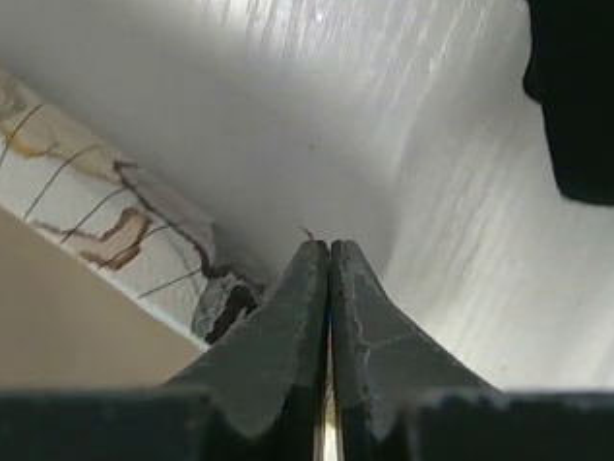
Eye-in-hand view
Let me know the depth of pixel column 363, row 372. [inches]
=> 3.3 in
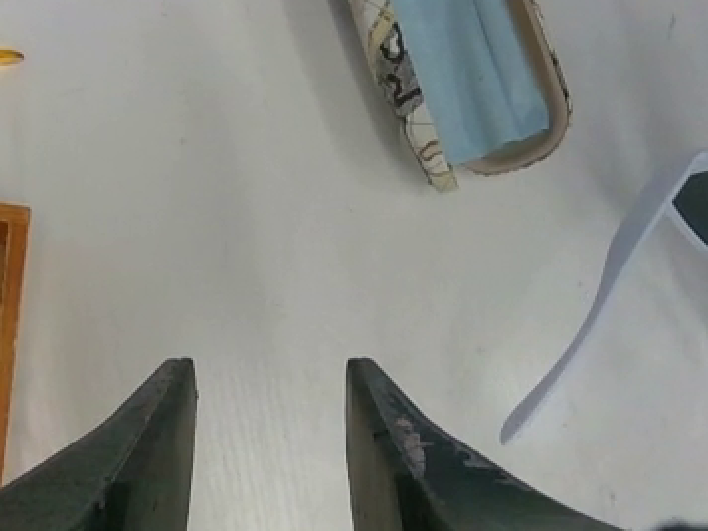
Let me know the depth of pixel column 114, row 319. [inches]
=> 12.2 in
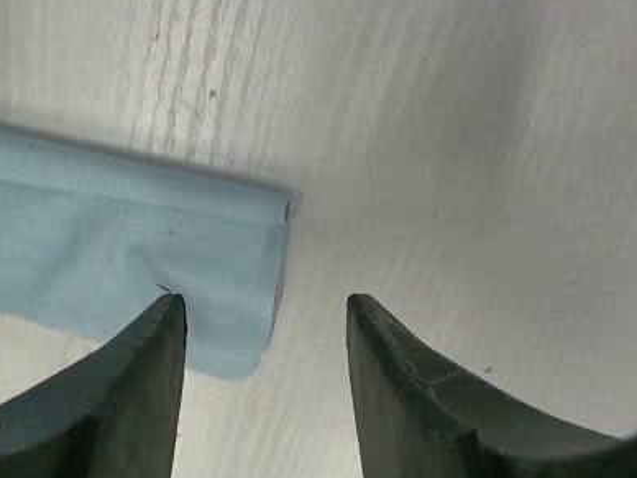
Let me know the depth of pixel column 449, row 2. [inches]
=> 5.9 in
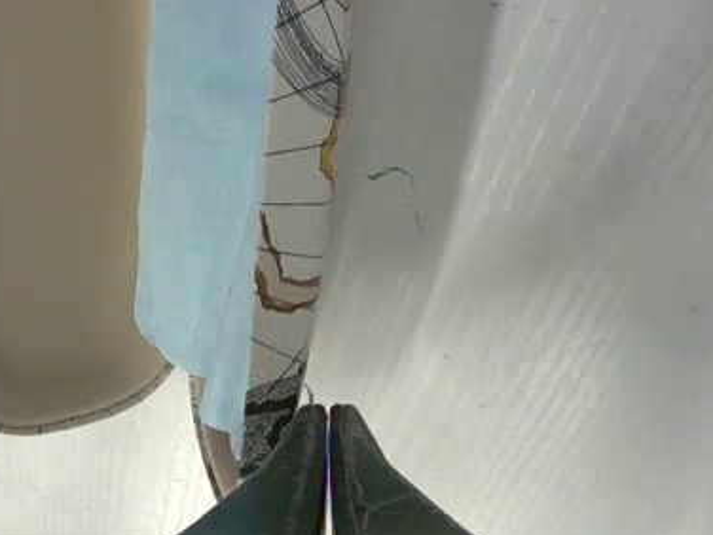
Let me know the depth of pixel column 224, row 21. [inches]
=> 6.0 in
